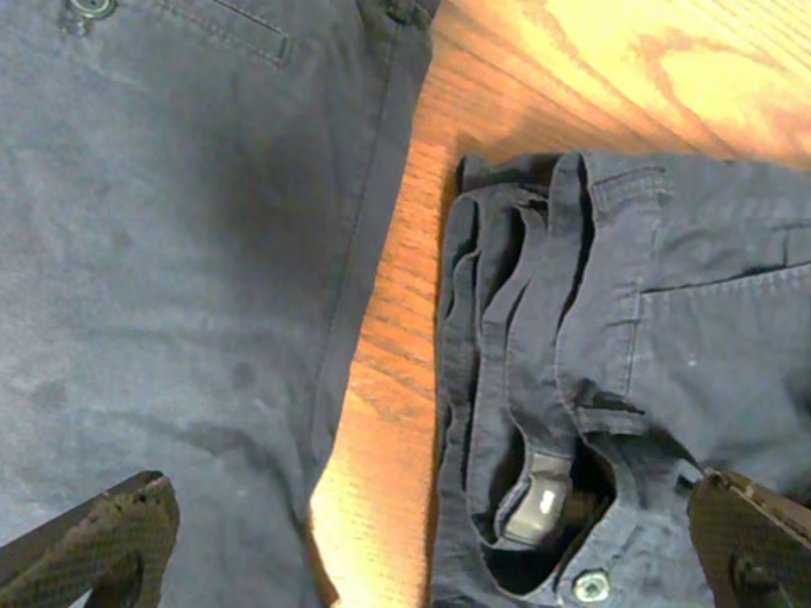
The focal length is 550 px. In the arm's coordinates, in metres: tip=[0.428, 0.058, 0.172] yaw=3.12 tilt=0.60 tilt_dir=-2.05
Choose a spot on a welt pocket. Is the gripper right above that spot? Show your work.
Welt pocket: pixel (237, 31)
Going straight down, the gripper lands at: (328, 400)
Error right in the picture ≈ -0.043 m
Error up in the picture ≈ 0.149 m
Picture right, in the arm's axes = (cos(yaw), sin(yaw)) = (cos(3.12), sin(3.12)) = (-1.000, 0.022)
Picture up, in the arm's axes = (-sin(yaw), cos(yaw)) = (-0.022, -1.000)
Move = error right × picture right + error up × picture up = -0.043 × (-1.000, 0.022) + 0.149 × (-0.022, -1.000) = (0.040, -0.150) m
Goal = tip + move = (0.428, 0.058) + (0.040, -0.150) = (0.468, -0.092) m
Distance to move = √(0.040² + (-0.150)²) = 0.155 m
Lined up (within 0.02 m)? 0.155 ≥ 0.02, so no
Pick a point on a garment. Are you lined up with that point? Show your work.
Garment: pixel (151, 146)
Going straight down, the gripper lands at: (328, 400)
Error right in the picture ≈ -0.071 m
Error up in the picture ≈ 0.097 m
Picture right, in the arm's axes = (cos(yaw), sin(yaw)) = (cos(3.12), sin(3.12)) = (-1.000, 0.022)
Picture up, in the arm's axes = (-sin(yaw), cos(yaw)) = (-0.022, -1.000)
Move = error right × picture right + error up × picture up = -0.071 × (-1.000, 0.022) + 0.097 × (-0.022, -1.000) = (0.069, -0.099) m
Goal = tip + move = (0.428, 0.058) + (0.069, -0.099) = (0.497, -0.041) m
Distance to move = √(0.069² + (-0.099)²) = 0.121 m
Lined up (within 0.02 m)? 0.121 ≥ 0.02, so no
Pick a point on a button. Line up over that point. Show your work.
Button: pixel (590, 580)
Going straight down, the gripper lands at: (328, 400)
Error right in the picture ≈ 0.111 m
Error up in the picture ≈ -0.076 m
Picture right, in the arm's axes = (cos(yaw), sin(yaw)) = (cos(3.12), sin(3.12)) = (-1.000, 0.022)
Picture up, in the arm's axes = (-sin(yaw), cos(yaw)) = (-0.022, -1.000)
Move = error right × picture right + error up × picture up = 0.111 × (-1.000, 0.022) + (-0.076) × (-0.022, -1.000) = (-0.109, 0.078) m
Goal = tip + move = (0.428, 0.058) + (-0.109, 0.078) = (0.319, 0.136) m
Distance to move = √((-0.109)² + 0.078²) = 0.134 m
Lined up already (within 0.02 m)? 0.134 ≥ 0.02, so no
